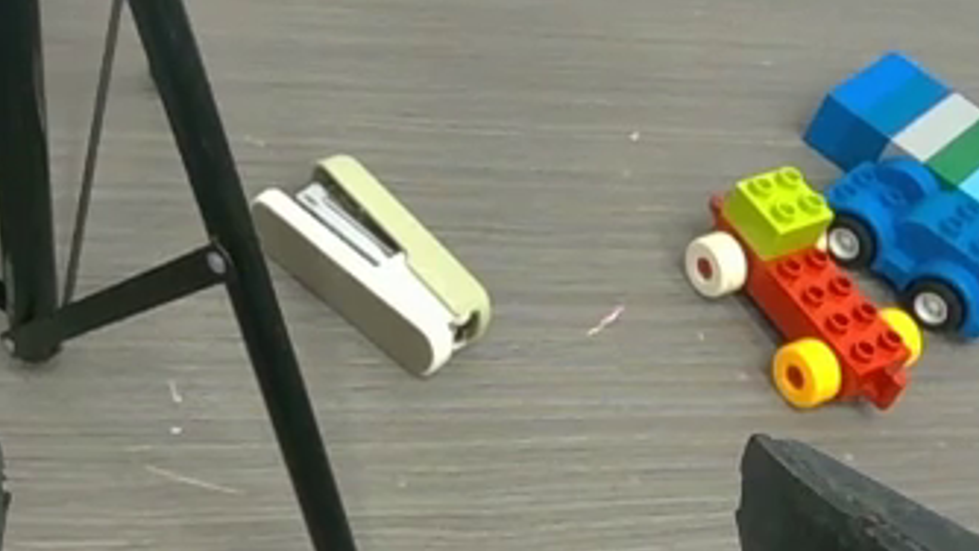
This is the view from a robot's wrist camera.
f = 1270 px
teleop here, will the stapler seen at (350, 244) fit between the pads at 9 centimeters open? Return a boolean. true
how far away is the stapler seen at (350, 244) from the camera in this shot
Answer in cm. 51.7 centimeters
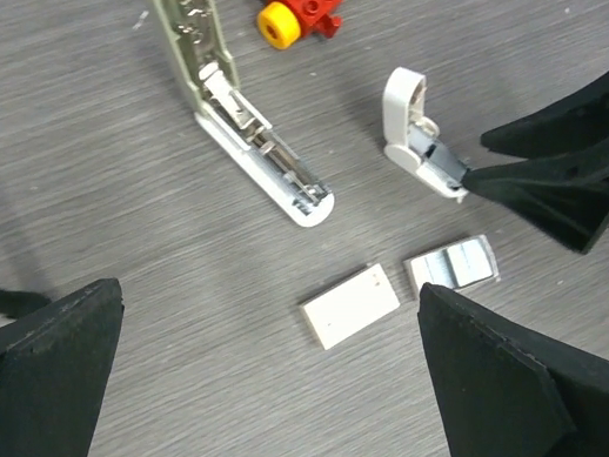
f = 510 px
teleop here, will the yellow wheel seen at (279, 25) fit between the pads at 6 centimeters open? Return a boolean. true
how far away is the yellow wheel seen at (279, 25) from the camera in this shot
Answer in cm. 30.9 centimeters
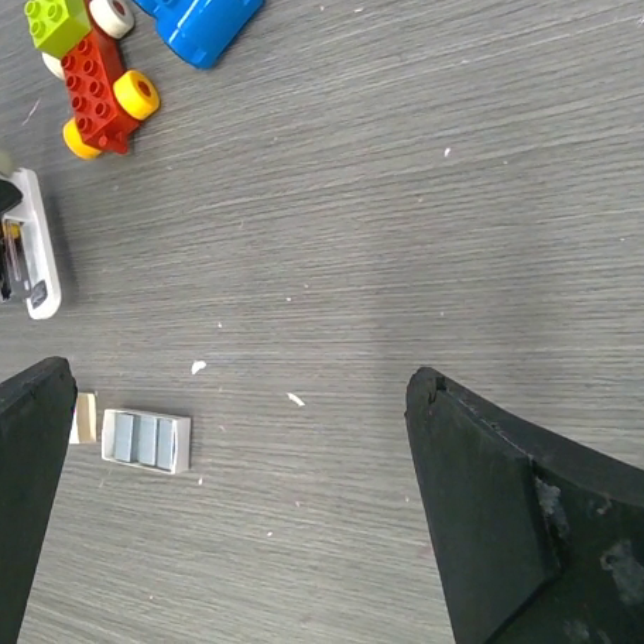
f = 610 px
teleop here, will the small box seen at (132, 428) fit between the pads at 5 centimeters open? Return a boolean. true
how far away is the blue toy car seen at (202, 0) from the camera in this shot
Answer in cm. 31.7 centimeters
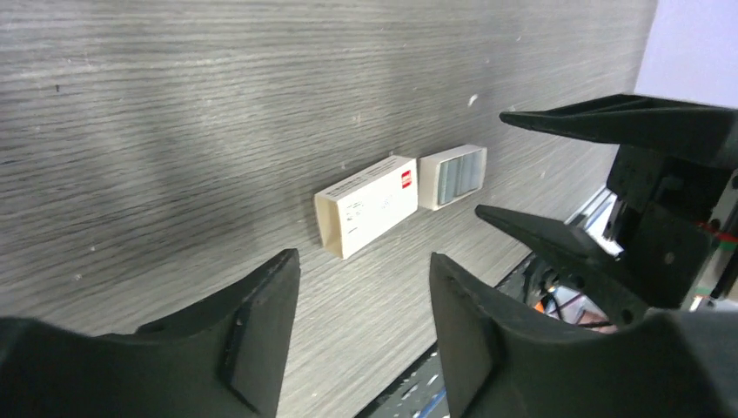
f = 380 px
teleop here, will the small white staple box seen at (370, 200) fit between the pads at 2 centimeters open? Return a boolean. false
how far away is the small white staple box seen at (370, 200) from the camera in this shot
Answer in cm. 17.3 centimeters
